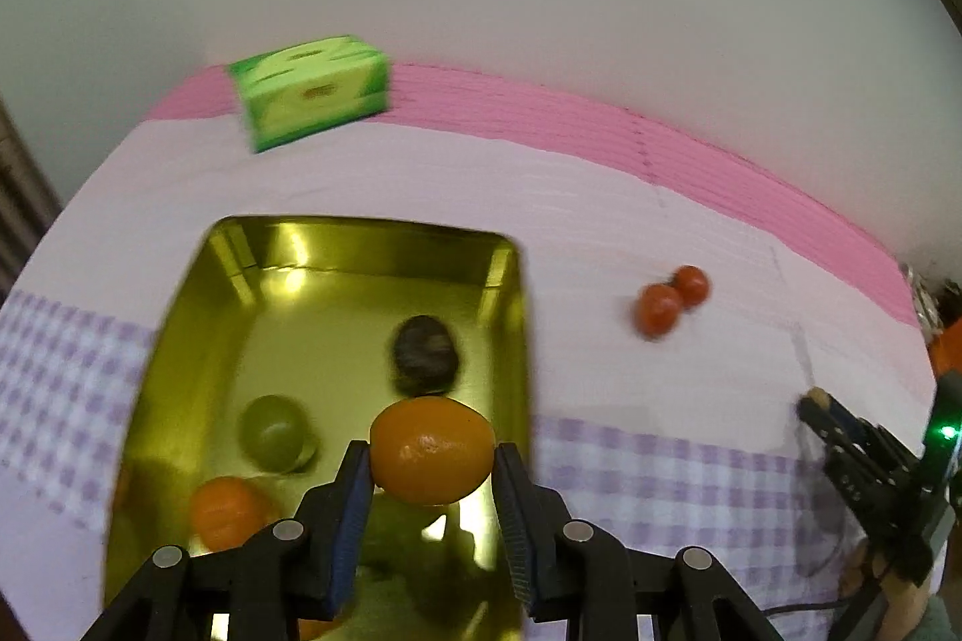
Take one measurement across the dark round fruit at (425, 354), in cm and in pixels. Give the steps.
Real span ≈ 3.4 cm
Opposite edges: (390, 359), (458, 351)
Span in the image = sqrt((458 - 390)^2 + (359 - 351)^2) = 68 px
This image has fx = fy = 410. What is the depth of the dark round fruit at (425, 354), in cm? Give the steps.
Distance from the camera = focal length * real span / span in the image = 410 * 3.4 / 68 = 20.5 cm
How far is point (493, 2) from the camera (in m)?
0.320
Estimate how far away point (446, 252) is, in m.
0.223
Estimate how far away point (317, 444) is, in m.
0.196
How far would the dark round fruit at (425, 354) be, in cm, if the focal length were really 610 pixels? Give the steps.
Distance from the camera = focal length * real span / span in the image = 610 * 3.4 / 68 = 30.5 cm
